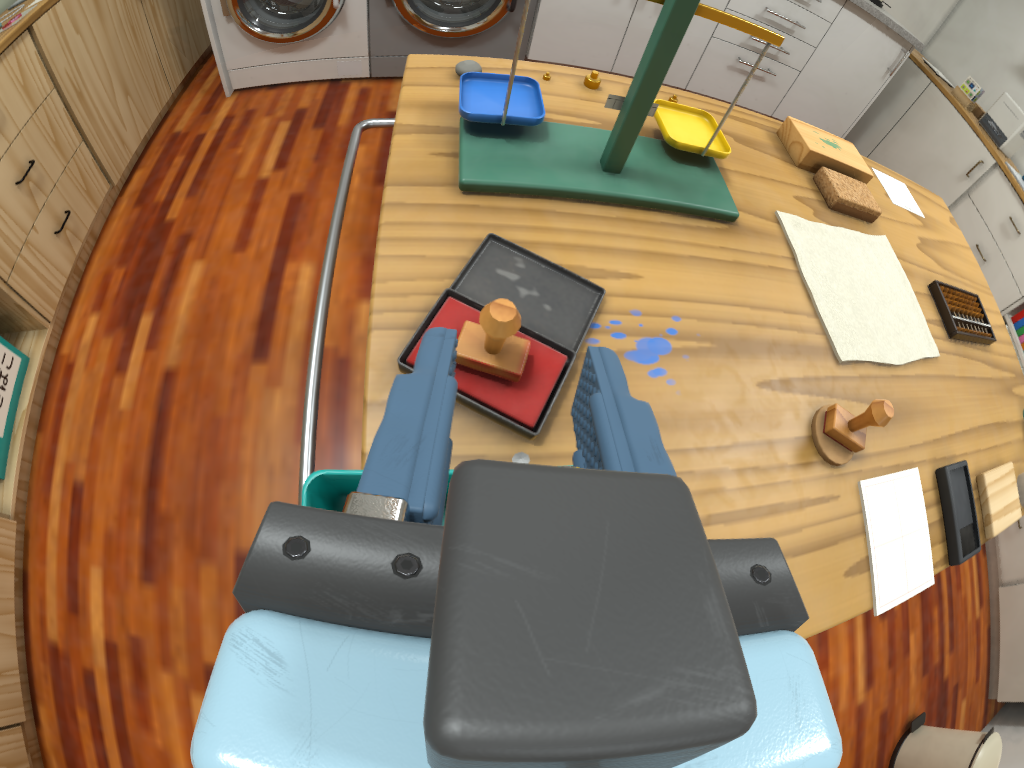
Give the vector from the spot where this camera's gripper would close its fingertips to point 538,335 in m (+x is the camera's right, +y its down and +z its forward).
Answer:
(0.018, -0.031, 0.180)

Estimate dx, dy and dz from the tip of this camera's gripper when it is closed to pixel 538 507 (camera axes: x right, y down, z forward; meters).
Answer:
(0.001, 0.018, -0.108)

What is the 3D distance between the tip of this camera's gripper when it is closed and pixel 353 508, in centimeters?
8.7

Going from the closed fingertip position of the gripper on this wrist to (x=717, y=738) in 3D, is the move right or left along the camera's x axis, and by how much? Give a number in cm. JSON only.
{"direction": "right", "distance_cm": 1.7}

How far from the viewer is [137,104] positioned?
3.546 feet

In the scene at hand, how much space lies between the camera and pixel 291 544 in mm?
64

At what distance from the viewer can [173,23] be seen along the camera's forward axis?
1.112 meters

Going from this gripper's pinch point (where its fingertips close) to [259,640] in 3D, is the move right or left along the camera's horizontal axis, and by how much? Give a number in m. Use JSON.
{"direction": "left", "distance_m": 0.036}

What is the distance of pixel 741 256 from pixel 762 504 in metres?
0.255

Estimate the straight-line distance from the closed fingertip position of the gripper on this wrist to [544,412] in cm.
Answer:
17.2

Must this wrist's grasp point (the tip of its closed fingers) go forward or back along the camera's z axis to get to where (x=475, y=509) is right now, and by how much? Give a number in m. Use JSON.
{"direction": "back", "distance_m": 0.109}

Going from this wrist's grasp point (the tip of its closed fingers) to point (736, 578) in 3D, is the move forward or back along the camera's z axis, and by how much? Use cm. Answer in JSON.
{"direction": "back", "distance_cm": 8.9}

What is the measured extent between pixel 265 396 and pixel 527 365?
912 mm

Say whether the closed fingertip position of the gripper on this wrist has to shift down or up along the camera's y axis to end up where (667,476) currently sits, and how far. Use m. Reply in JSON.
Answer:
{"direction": "down", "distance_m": 0.016}

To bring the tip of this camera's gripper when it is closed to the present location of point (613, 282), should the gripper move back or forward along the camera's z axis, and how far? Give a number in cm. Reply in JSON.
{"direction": "forward", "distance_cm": 23.0}

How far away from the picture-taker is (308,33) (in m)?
1.226

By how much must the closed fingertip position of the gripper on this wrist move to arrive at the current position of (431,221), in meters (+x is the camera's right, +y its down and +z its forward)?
(-0.072, -0.137, 0.224)

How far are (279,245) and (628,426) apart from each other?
132.6 centimetres

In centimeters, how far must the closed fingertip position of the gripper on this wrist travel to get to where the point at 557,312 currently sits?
21.4

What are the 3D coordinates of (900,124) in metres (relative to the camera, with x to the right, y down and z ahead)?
(1.990, -1.329, 1.514)
